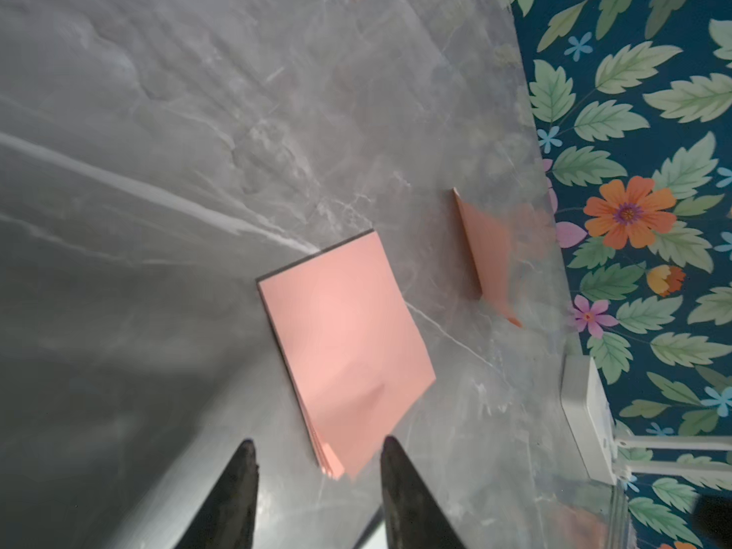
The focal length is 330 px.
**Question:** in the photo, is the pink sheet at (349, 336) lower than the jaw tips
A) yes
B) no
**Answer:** B)

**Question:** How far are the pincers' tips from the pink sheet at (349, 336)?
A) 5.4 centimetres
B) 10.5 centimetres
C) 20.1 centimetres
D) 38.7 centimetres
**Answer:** A)

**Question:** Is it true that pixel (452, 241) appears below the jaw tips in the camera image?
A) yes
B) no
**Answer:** B)

